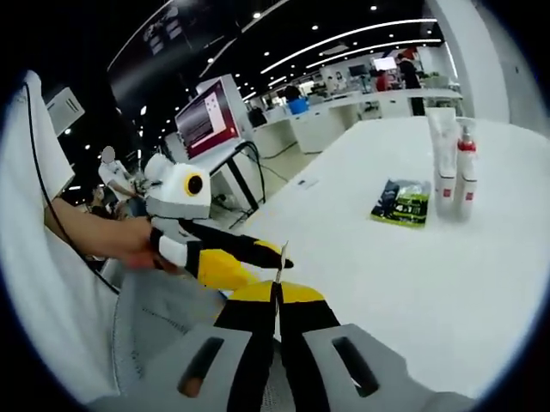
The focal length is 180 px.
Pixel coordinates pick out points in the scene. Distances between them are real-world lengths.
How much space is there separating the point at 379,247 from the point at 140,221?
13.69 inches

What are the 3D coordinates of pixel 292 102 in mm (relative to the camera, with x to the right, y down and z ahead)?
(268, -1700, 2743)

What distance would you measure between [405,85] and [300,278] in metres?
4.938

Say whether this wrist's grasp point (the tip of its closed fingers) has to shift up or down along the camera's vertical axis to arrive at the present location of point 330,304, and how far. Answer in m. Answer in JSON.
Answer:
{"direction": "down", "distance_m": 0.086}

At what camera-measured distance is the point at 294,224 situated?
40.5cm

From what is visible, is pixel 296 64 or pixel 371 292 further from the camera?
pixel 296 64

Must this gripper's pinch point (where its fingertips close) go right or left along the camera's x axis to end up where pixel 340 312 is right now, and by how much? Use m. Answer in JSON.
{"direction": "right", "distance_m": 0.074}

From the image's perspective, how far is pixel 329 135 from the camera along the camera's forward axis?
2.578 metres

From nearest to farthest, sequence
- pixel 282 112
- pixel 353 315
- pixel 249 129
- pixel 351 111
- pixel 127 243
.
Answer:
pixel 127 243, pixel 353 315, pixel 351 111, pixel 282 112, pixel 249 129

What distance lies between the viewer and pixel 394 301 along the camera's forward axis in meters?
0.174

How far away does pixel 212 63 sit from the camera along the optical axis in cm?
312.8

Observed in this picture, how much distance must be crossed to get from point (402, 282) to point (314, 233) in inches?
7.76

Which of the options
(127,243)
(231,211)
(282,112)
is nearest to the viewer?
(127,243)

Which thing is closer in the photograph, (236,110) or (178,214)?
(178,214)

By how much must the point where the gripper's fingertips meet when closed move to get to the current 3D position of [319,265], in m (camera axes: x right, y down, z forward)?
(0.059, 0.049, 0.156)

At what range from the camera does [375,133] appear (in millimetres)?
706

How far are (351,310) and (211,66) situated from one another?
492.7 centimetres

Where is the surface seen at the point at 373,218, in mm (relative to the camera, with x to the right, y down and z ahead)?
(187, 30, 316)

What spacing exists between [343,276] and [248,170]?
1.934m

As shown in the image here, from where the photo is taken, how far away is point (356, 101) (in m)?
2.063

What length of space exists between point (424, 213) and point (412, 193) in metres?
0.070

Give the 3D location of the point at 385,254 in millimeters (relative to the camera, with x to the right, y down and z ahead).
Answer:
(171, 82, 241)

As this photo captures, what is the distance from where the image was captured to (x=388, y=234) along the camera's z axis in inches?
10.54

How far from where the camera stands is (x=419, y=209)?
26.7cm

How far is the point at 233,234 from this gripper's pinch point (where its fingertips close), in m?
0.099

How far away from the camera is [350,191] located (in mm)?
419

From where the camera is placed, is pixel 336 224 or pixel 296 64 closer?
pixel 336 224
